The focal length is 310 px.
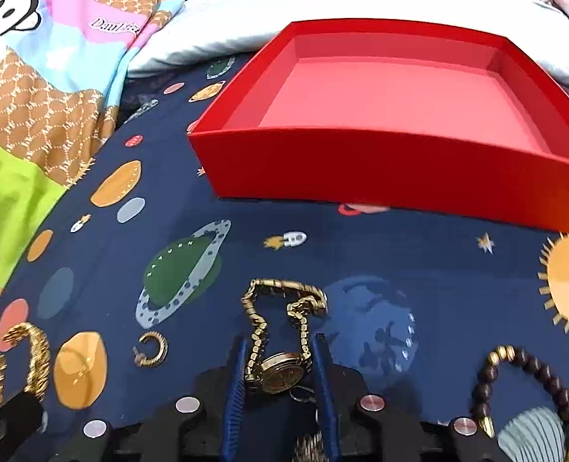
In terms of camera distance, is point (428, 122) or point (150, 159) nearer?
point (428, 122)

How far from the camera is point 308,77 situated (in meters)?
0.280

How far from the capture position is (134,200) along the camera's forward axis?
21.5 centimetres

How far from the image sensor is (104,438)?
0.054 m

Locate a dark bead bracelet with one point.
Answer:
(527, 399)

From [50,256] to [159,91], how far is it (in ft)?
0.896

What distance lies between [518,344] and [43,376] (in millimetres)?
211

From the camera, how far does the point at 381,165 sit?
0.138m

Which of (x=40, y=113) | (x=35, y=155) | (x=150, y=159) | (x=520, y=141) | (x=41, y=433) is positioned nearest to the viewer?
(x=41, y=433)

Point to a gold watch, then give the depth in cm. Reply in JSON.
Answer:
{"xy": [280, 368], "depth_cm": 11.3}

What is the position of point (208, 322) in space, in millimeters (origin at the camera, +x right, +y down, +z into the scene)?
(-37, 43, 141)

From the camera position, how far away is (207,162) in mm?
164

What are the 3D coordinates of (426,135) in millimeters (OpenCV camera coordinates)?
(59, -41, 116)

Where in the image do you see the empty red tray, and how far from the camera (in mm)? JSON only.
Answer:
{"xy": [404, 170], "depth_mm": 135}

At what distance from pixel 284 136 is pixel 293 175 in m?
0.026

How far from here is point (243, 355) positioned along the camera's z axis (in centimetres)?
10.1

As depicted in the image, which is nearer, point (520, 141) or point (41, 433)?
point (41, 433)

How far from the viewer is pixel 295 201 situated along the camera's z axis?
0.576 ft

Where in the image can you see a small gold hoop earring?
(152, 349)

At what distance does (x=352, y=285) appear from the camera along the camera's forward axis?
13.8 centimetres

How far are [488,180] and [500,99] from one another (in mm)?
176
